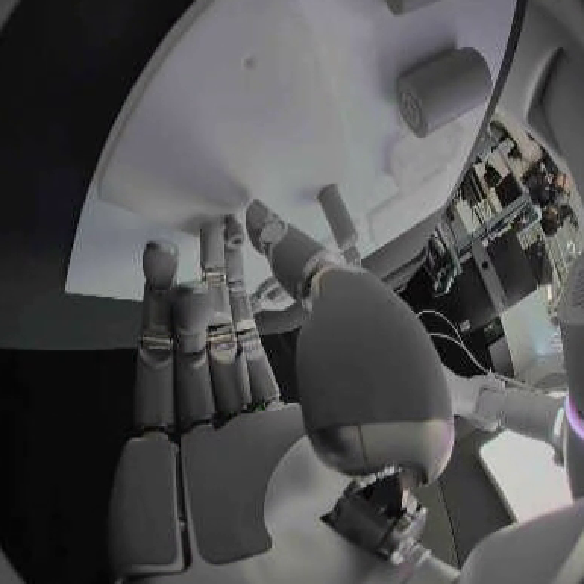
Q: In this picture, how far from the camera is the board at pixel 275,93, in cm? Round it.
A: 8
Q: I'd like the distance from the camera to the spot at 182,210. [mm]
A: 104
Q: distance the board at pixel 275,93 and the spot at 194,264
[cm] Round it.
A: 14
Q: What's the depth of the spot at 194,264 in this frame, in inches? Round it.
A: 7
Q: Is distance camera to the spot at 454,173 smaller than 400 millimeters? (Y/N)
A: Y
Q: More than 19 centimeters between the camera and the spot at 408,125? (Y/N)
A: N
